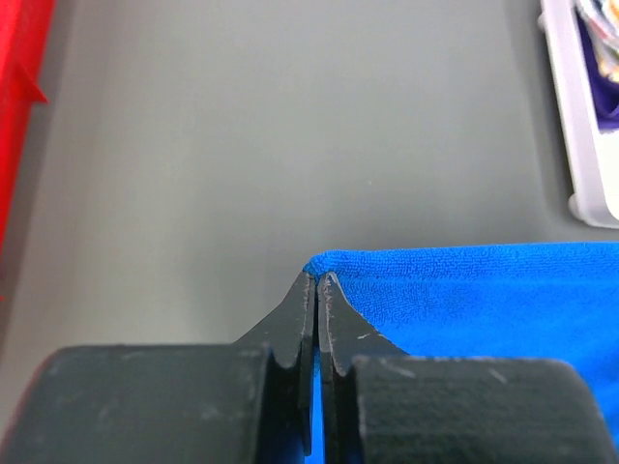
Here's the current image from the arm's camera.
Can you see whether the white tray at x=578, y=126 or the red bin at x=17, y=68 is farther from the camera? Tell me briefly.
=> The white tray.
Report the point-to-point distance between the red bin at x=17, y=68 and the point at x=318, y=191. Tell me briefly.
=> approx 22.2 centimetres
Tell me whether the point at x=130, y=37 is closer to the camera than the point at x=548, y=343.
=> No.
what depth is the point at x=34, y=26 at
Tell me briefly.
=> 27.0 centimetres or so.
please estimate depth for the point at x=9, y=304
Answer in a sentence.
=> The point at x=9, y=304 sits about 25.2 centimetres away.
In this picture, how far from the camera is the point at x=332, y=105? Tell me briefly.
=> Depth: 34.8 centimetres.
